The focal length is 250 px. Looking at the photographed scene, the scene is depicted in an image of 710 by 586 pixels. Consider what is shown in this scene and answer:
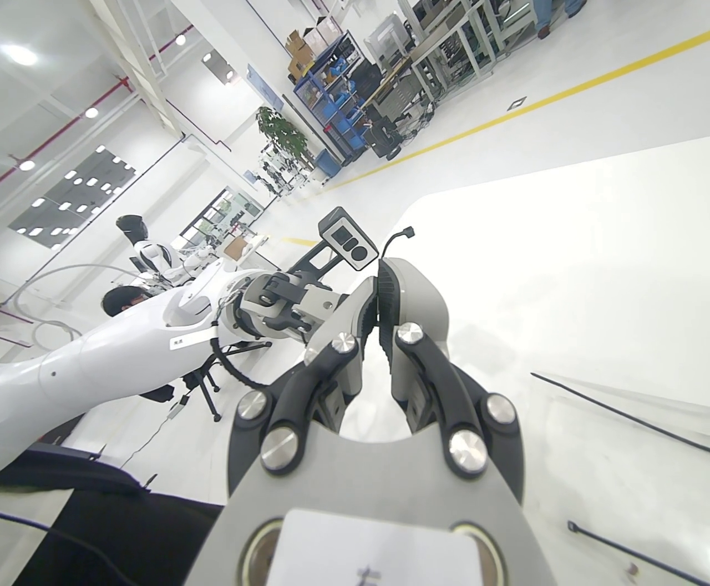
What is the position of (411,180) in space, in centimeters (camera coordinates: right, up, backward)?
(36.7, 98.3, -259.4)

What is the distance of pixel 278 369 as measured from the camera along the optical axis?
1.96m

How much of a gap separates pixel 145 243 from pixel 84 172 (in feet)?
13.54

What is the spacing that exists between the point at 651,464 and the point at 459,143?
2690 millimetres

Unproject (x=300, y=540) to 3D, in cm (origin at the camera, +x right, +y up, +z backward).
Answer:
(-1.3, -4.6, -4.3)

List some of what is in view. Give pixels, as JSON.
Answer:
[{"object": "zip tie", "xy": [409, 230]}, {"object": "loose tie", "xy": [611, 411]}]

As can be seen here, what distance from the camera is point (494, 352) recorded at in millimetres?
259

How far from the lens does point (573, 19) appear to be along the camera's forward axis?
2432 mm

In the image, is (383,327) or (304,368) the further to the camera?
(383,327)

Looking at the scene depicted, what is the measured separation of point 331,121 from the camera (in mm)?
4473

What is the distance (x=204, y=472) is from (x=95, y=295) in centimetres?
471.6

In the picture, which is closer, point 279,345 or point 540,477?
point 540,477

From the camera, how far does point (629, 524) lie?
144 millimetres

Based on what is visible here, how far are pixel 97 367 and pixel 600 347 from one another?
0.49 meters

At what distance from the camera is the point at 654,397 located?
0.17 meters

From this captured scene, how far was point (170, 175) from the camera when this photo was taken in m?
4.92

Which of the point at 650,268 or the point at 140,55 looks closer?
the point at 650,268

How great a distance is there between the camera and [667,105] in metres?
1.13
